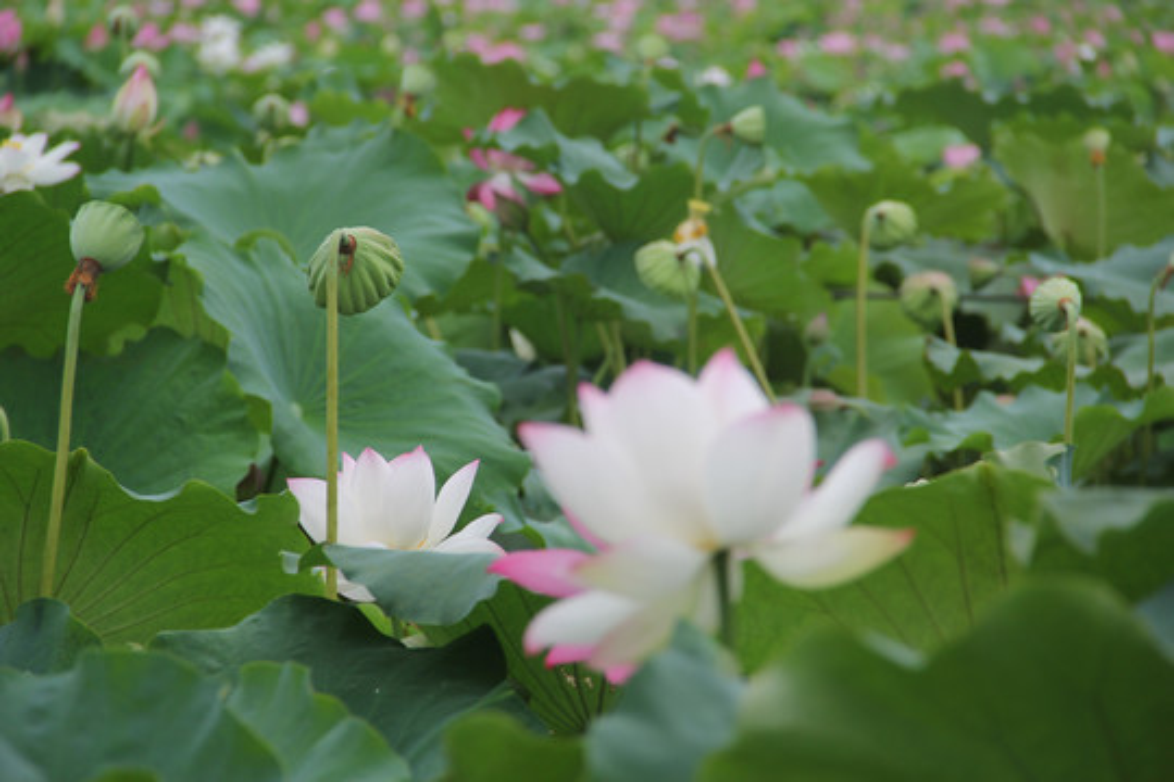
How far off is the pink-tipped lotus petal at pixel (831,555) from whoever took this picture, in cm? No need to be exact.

The pink-tipped lotus petal at pixel (831,555) sits about 102 cm away.

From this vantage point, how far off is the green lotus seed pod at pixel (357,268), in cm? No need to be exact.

I'd say 140 cm.

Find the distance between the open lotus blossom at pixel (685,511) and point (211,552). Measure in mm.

571 mm or so.

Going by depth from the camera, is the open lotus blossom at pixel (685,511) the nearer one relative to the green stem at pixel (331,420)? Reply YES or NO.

YES.

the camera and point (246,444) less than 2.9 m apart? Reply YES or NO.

YES.

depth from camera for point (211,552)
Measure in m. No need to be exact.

Looks like 1.47 m.

